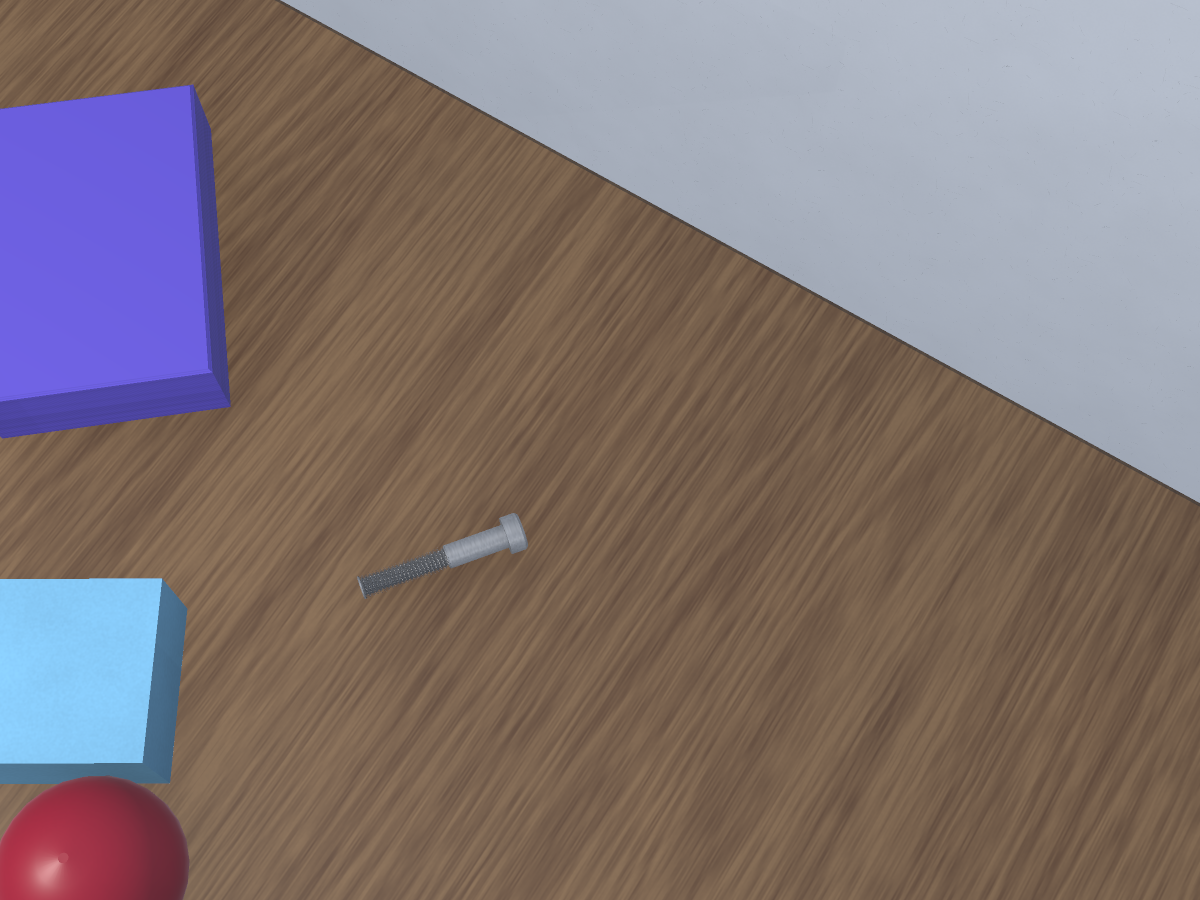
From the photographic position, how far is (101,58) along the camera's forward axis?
0.43 metres

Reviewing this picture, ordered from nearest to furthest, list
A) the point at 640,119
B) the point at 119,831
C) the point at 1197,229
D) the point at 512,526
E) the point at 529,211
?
the point at 119,831
the point at 512,526
the point at 529,211
the point at 1197,229
the point at 640,119

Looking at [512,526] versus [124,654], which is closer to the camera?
[124,654]

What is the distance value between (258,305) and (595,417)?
0.306 ft

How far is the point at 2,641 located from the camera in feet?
1.13

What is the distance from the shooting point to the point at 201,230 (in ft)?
1.27

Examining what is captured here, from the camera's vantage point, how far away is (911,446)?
39.0 cm

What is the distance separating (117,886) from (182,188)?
174mm

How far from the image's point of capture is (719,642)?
1.216ft

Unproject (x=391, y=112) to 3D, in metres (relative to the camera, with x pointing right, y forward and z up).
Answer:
(-0.057, 0.428, 0.093)

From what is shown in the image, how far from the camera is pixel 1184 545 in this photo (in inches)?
14.98

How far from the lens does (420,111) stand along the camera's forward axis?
42.8 cm

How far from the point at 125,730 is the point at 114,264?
0.12 meters

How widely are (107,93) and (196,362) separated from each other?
0.339 ft

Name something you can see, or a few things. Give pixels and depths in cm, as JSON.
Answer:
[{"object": "bolt", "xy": [451, 555], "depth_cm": 37.1}]

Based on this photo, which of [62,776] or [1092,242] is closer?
[62,776]

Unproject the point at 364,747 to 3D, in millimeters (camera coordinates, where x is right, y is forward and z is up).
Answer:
(-55, 361, -69)

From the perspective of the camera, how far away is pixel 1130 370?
0.78m
